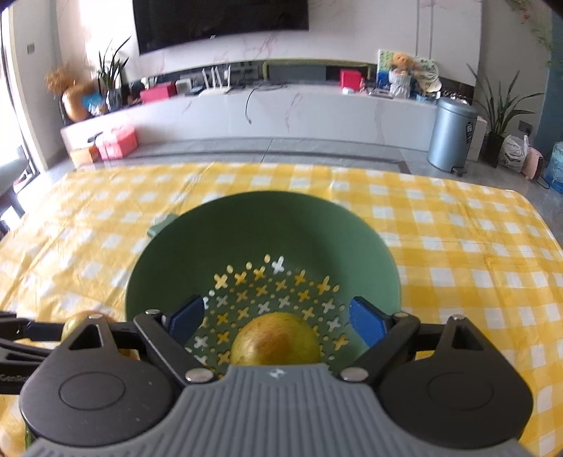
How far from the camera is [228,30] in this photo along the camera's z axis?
49.32 inches

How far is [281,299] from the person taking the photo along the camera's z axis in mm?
253

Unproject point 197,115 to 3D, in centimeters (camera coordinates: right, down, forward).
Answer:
(-51.4, -78.3, 151.7)

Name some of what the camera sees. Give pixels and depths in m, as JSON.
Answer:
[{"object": "colander", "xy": [260, 225], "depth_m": 0.256}, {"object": "grey bin", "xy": [450, 133], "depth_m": 1.106}, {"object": "white counter", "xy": [281, 109], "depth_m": 1.437}]

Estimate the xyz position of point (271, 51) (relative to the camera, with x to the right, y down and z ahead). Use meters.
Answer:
(-0.041, -1.194, 1.396)

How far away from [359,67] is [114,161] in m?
1.806

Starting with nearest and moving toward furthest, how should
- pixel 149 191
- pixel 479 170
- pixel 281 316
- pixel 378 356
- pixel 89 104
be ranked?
1. pixel 378 356
2. pixel 281 316
3. pixel 149 191
4. pixel 479 170
5. pixel 89 104

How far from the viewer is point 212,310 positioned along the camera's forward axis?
0.245 metres

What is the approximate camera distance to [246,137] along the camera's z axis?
1.586 m

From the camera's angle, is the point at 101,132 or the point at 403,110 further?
the point at 101,132

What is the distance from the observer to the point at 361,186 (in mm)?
392

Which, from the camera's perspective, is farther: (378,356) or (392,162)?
(392,162)

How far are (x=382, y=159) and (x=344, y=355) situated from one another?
4.429 ft

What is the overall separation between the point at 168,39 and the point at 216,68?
0.426 metres

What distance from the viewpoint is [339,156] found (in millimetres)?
1362

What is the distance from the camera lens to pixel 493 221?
1.044ft

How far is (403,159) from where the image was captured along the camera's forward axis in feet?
4.396

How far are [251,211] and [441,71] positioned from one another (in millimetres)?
1825
